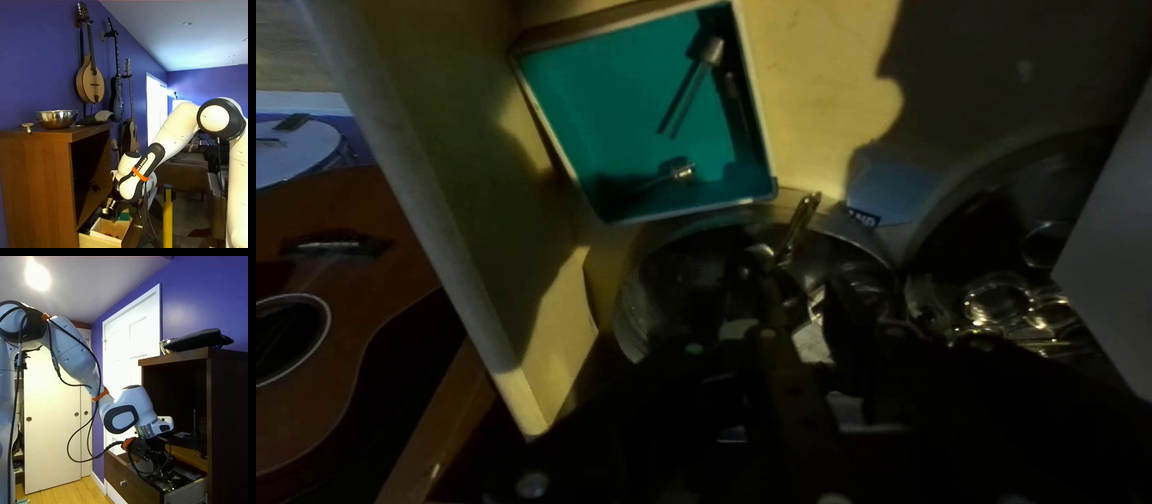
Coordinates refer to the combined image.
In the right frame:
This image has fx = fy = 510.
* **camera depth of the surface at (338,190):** 68 cm.
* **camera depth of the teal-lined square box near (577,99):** 17 cm.
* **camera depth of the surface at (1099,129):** 17 cm.
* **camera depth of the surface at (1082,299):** 18 cm.
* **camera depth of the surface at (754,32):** 16 cm.
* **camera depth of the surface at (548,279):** 20 cm.
